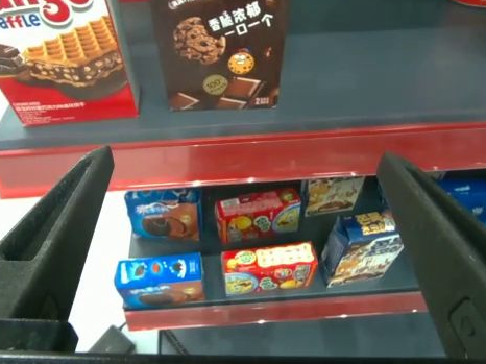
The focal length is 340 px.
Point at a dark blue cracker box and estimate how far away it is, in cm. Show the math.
Location: (156, 281)
Edges: (116, 285), (201, 278)
Apparent size = √((201 - 116)² + (285 - 278)²) = 85 px
Actual size ≈ 12.0 cm
Depth = focal length · actual size / apparent size = 340 · 12.0 / 85 = 48.0 cm
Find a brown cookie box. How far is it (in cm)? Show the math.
Location: (221, 25)
Edges: (159, 49), (283, 49)
Apparent size = 283 - 159 = 124 px
Actual size ≈ 7.9 cm
Depth = focal length · actual size / apparent size = 340 · 7.9 / 124 = 21.7 cm
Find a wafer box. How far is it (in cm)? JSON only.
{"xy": [56, 56], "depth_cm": 21.7}
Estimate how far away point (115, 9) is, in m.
0.21
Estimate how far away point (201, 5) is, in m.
0.20
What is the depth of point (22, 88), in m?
0.23
